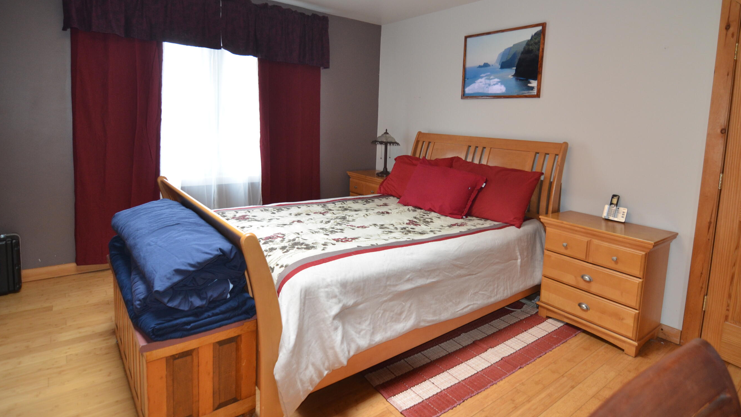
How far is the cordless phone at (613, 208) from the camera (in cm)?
254.0
